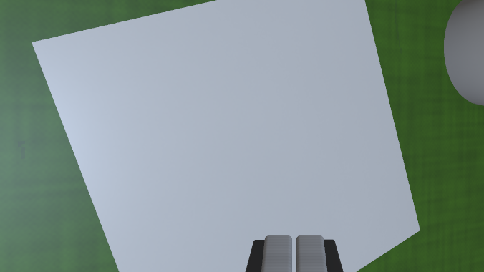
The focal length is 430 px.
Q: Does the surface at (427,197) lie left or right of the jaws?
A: right
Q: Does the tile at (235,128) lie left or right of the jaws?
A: left
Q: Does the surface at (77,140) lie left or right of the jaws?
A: left
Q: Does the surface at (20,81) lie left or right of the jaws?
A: left
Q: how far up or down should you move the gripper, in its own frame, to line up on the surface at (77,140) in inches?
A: 1.2 in up
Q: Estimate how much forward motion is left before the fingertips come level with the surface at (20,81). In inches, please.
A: about 0.5 in
